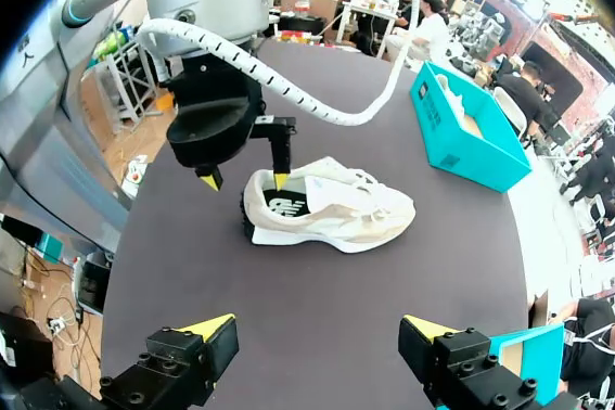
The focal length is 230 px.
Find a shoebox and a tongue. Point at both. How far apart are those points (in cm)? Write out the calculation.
Shoebox: at (478, 148), depth ≈ 40.3 cm
Tongue: at (323, 192), depth ≈ 32.2 cm
Difference across the image ≈ 38.7 cm
Depth difference = 40.3 - 32.2 = 8.1 cm
Distance = sqrt(difference across the image^2 + depth difference^2) = sqrt(38.7^2 + 8.1^2) = 39.5 cm
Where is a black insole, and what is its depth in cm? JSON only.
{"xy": [287, 203], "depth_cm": 35.3}
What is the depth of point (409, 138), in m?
0.53
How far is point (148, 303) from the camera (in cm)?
29.6
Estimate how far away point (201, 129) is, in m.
0.14
